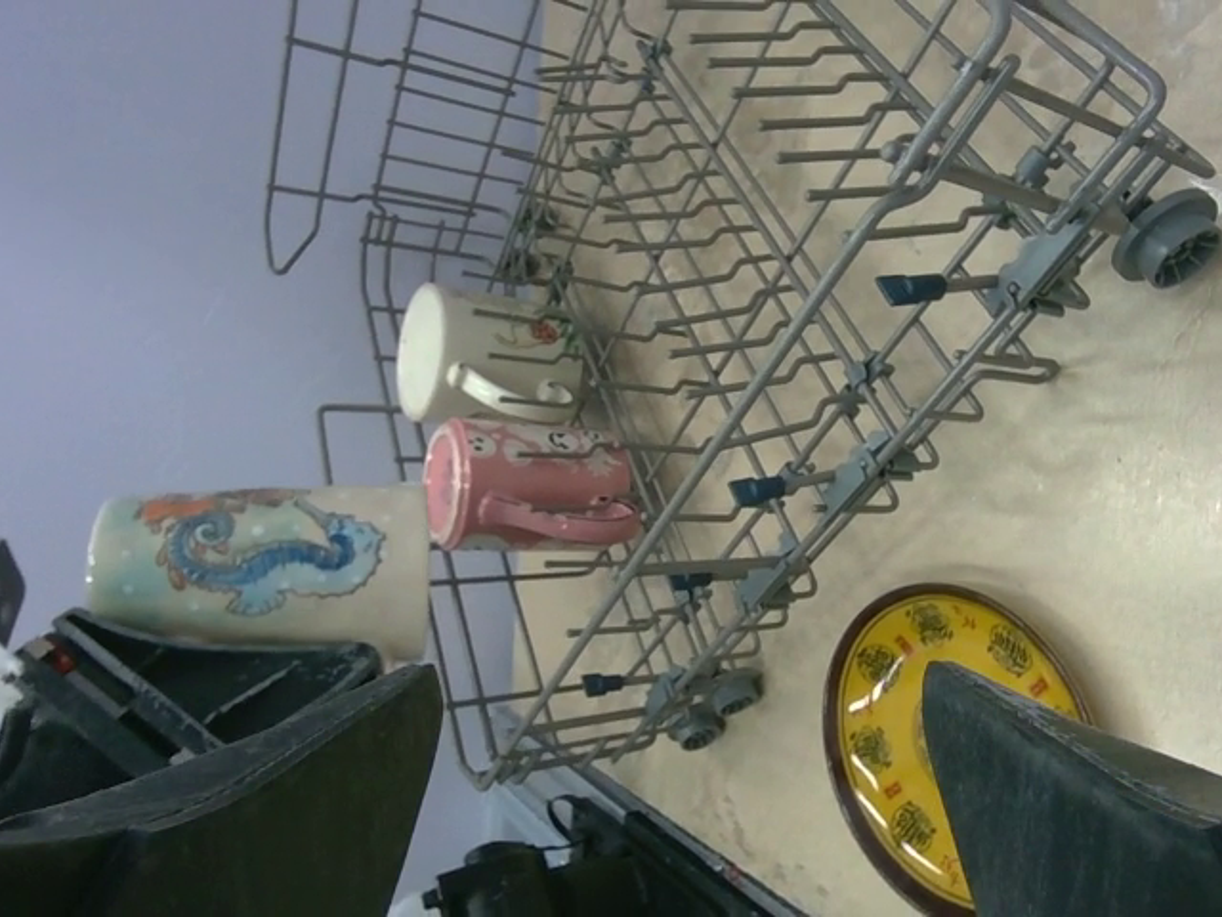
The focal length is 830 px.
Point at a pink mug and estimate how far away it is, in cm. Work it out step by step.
Pixel: (527, 486)
Opposite edges: (532, 425), (532, 549)
Size in pixels = 549 − 425 = 124 px
Actual size ≈ 8.3 cm
Distance from the camera = focal length × actual size ÷ size in pixels = 830 × 8.3 ÷ 124 = 55.6 cm
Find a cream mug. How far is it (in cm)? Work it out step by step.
Pixel: (230, 564)
Opposite edges: (257, 490), (257, 642)
Size in pixels = 642 − 490 = 152 px
Actual size ≈ 7.1 cm
Distance from the camera = focal length × actual size ÷ size in pixels = 830 × 7.1 ÷ 152 = 38.8 cm
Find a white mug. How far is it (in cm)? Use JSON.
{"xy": [489, 358], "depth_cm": 59.1}
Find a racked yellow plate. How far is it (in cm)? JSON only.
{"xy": [923, 625], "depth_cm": 39.4}
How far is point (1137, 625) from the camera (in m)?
0.317
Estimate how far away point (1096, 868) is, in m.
0.084
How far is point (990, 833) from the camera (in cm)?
11.3
